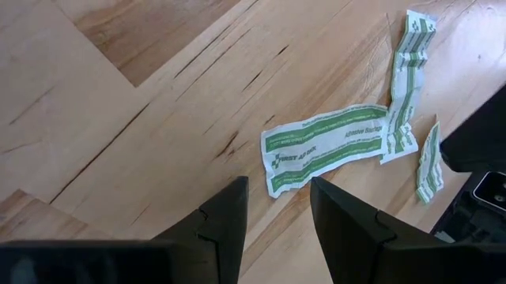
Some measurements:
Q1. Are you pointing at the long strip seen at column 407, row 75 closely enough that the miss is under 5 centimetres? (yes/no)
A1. No.

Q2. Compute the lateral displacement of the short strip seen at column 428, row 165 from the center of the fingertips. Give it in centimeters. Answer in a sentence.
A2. The lateral move that lines the hand up with the short strip seen at column 428, row 165 is 12.3 centimetres right.

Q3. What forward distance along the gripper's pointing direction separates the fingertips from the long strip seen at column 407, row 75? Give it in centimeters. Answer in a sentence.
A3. Projected onto the approach axis, the distance from the fingertips to the long strip seen at column 407, row 75 comes to 4.5 centimetres.

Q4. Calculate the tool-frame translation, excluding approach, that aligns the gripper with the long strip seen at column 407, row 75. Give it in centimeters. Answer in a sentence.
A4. The in-plane displacement from the gripper axis to the long strip seen at column 407, row 75 amounts to 7.2 centimetres right and 4.4 centimetres up.

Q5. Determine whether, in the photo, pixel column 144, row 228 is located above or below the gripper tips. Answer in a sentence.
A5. In the photo, pixel column 144, row 228 is below the gripper tips.

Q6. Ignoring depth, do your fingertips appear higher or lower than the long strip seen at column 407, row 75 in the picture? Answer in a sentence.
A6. In the picture, the fingertips appear lower than the long strip seen at column 407, row 75.

